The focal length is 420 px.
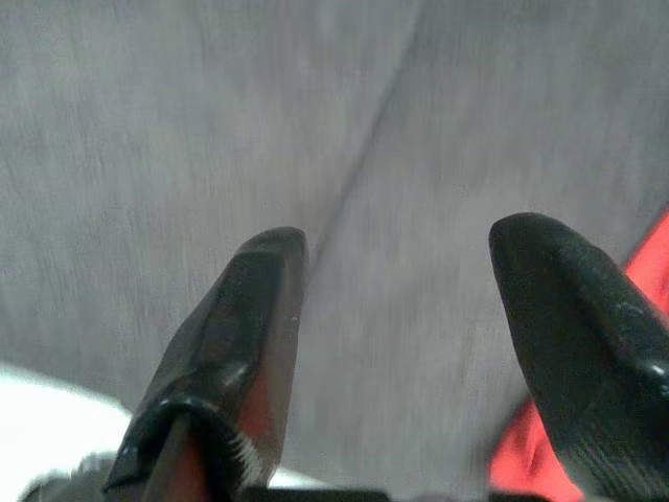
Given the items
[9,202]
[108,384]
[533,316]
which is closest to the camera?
[533,316]

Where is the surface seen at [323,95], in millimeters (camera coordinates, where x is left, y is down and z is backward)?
(7, -91, -265)

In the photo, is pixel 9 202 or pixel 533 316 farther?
pixel 9 202

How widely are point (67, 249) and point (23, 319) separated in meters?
0.056

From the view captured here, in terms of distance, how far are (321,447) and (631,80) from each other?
0.348 metres

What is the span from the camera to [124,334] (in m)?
0.253

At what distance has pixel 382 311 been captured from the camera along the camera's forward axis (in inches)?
10.65

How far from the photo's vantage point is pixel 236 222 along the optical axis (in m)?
0.250

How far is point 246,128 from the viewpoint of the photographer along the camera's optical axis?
0.246 meters

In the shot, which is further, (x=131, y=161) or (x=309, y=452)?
(x=309, y=452)

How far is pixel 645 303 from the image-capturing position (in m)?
0.062

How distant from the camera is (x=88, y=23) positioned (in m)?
0.223

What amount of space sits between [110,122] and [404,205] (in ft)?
0.581

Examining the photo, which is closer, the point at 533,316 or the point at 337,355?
the point at 533,316

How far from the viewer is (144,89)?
9.02 inches

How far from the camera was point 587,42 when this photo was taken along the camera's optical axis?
310 millimetres

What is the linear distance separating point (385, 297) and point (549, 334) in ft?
0.656

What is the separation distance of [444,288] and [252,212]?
130 millimetres

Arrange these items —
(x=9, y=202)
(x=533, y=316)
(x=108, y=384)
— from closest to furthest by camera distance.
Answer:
(x=533, y=316) → (x=9, y=202) → (x=108, y=384)

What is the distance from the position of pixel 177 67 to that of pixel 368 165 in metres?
0.126

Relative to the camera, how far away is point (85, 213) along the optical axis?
0.751 ft

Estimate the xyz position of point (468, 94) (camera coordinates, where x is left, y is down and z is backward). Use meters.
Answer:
(-0.092, -0.099, -0.288)

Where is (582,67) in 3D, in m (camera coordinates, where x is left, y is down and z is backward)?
(-0.179, -0.125, -0.304)
